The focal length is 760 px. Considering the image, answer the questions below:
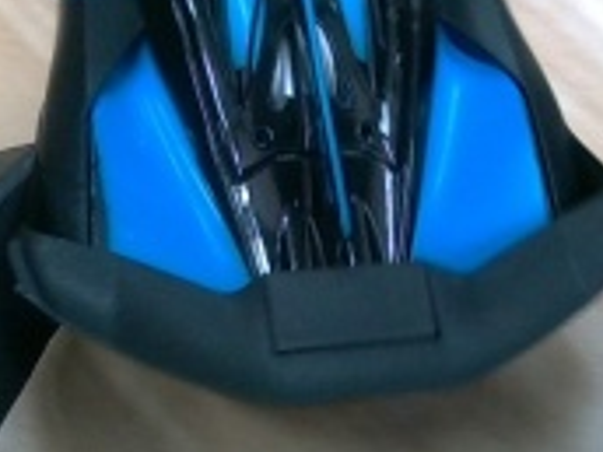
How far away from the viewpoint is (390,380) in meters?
0.069

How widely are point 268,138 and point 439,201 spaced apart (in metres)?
0.019

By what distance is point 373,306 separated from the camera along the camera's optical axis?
0.232 ft

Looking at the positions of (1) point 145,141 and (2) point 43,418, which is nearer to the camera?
(1) point 145,141

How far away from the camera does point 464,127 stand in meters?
0.084

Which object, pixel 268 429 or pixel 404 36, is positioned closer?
pixel 404 36

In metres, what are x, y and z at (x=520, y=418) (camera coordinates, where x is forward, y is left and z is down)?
(0.111, -0.031, 0.027)

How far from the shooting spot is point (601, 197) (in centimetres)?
7.8

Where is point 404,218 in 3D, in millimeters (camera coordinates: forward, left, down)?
(80, -11, -1)

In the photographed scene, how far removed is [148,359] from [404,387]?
2.3 cm

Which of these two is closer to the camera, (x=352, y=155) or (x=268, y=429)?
(x=352, y=155)

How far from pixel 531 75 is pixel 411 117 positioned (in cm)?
1.6

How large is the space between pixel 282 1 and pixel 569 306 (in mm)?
44

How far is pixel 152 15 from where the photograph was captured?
0.085 meters

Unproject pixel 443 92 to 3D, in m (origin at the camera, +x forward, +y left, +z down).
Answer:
(0.085, -0.016, -0.015)

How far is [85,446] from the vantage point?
0.102m

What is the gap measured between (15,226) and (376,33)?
0.044 m

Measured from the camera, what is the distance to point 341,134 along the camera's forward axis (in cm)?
8.1

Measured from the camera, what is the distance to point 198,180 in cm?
7.9

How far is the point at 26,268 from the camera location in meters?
0.074
